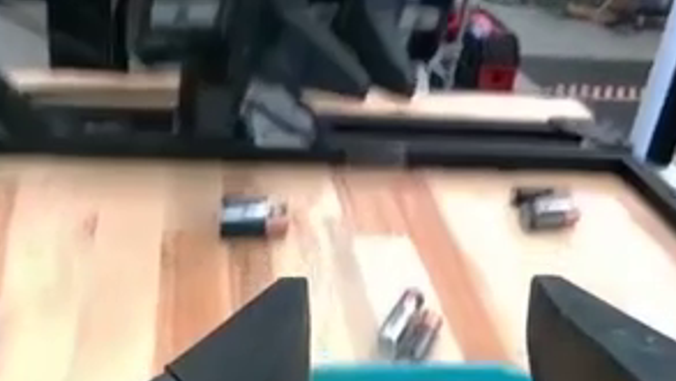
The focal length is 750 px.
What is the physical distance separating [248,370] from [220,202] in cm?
48.8

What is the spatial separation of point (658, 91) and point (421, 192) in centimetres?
220.1

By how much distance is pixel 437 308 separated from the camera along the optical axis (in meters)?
0.477

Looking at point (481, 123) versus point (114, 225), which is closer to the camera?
point (114, 225)

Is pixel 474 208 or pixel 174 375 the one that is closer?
pixel 174 375

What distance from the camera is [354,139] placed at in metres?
0.639

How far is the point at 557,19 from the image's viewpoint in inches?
170.05

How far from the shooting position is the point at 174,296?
0.454 m

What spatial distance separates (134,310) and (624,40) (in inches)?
164.02

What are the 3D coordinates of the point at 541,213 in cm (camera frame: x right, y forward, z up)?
(15.7, 57.7, -1.8)

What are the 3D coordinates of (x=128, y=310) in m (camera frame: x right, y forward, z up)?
(-0.122, 0.438, -0.070)

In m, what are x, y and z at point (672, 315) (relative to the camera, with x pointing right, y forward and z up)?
(0.225, 0.501, -0.084)

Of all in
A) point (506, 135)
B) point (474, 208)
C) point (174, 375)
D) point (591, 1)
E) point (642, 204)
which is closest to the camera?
point (174, 375)

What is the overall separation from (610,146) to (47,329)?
0.515 meters

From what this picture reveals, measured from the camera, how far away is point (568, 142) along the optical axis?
70.8 centimetres

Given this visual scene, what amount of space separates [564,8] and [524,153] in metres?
4.255

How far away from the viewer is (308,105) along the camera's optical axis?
645 millimetres

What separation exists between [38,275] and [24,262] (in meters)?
0.018

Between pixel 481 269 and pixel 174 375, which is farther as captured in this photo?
pixel 481 269

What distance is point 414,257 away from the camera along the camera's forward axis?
0.525 meters

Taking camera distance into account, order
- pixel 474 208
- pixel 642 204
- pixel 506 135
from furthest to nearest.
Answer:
1. pixel 506 135
2. pixel 642 204
3. pixel 474 208

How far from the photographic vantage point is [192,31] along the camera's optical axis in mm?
370

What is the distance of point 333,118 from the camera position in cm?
67.5
